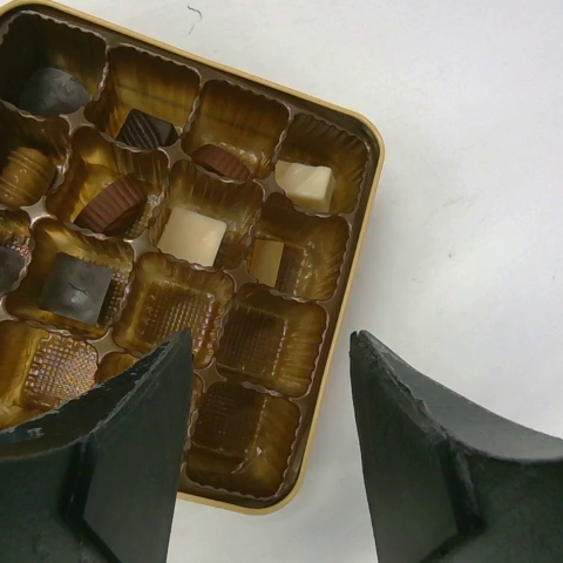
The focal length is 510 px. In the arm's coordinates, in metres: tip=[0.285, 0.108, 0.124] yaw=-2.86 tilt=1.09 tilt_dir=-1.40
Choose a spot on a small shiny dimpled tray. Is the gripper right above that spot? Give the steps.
Small shiny dimpled tray: pixel (134, 208)
Going straight down, the gripper lands at: (229, 356)
Gap right in the picture: about -0.048 m
Gap up in the picture: about 0.068 m
Picture right, in the arm's axes = (cos(yaw), sin(yaw)) = (cos(-2.86), sin(-2.86)) = (-0.961, -0.278)
Picture up, in the arm's axes = (-sin(yaw), cos(yaw)) = (0.278, -0.961)
Move = gap right * picture right + gap up * picture up = -0.048 * (-0.961, -0.278) + 0.068 * (0.278, -0.961) = (0.065, -0.052) m
Target = tip + move = (0.285, 0.108) + (0.065, -0.052) = (0.350, 0.056) m
Distance to move = sqrt(0.065^2 + (-0.052)^2) = 0.083 m
Lined up (within 0.02 m)? 0.083 >= 0.02, so no
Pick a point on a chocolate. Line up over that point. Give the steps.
Chocolate: pixel (148, 131)
Going straight down, the gripper lands at: (229, 356)
Gap right in the picture: about -0.044 m
Gap up in the picture: about 0.107 m
Picture right, in the arm's axes = (cos(yaw), sin(yaw)) = (cos(-2.86), sin(-2.86)) = (-0.961, -0.278)
Picture up, in the arm's axes = (-sin(yaw), cos(yaw)) = (0.278, -0.961)
Move = gap right * picture right + gap up * picture up = -0.044 * (-0.961, -0.278) + 0.107 * (0.278, -0.961) = (0.072, -0.091) m
Target = tip + move = (0.285, 0.108) + (0.072, -0.091) = (0.357, 0.017) m
Distance to move = sqrt(0.072^2 + (-0.091)^2) = 0.116 m
Lined up already (within 0.02 m)? 0.116 >= 0.02, so no
